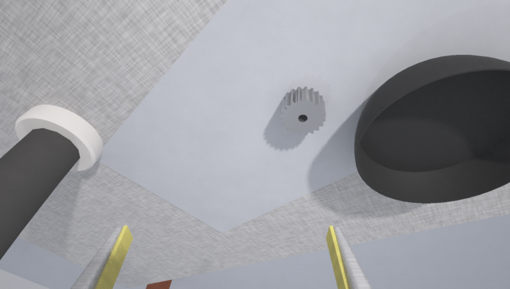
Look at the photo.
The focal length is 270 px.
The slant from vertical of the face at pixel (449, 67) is 6 degrees.
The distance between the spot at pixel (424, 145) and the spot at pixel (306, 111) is 0.128 m.
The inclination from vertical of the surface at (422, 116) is 90 degrees.
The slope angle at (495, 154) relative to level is 73 degrees.
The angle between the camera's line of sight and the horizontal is 47 degrees.
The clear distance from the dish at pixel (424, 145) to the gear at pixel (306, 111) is 0.028 m.
